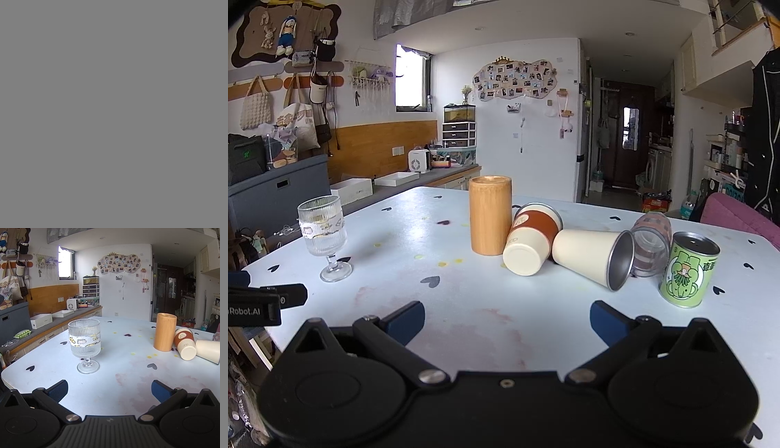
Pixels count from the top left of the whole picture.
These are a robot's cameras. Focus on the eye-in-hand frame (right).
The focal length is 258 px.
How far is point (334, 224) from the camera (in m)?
0.29
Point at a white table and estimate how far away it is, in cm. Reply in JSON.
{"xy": [470, 310], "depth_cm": 30.1}
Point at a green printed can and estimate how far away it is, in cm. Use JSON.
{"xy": [687, 269], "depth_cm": 27.2}
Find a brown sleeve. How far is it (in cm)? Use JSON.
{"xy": [540, 223], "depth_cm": 38.6}
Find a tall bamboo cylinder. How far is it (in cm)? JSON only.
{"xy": [490, 216], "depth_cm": 39.9}
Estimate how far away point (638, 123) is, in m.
3.58
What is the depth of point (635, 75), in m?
2.81
